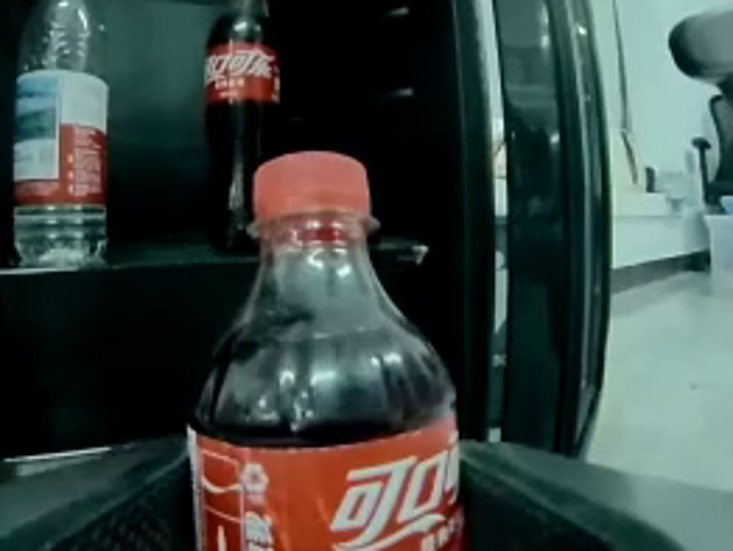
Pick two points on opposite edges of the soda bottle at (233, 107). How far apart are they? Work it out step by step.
True size ≈ 5.4 cm
Endpoints: (205, 107), (275, 107)
Size in pixels = 275 − 205 = 70 px
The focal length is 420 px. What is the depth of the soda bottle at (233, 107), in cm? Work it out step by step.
Depth = focal length × true size / size in pixels = 420 × 5.4 / 70 = 32.4 cm
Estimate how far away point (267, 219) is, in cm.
9.0
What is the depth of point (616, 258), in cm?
137.7
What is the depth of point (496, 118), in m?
0.285
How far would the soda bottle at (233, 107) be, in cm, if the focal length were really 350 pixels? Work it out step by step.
Depth = focal length × true size / size in pixels = 350 × 5.4 / 70 = 27.0 cm
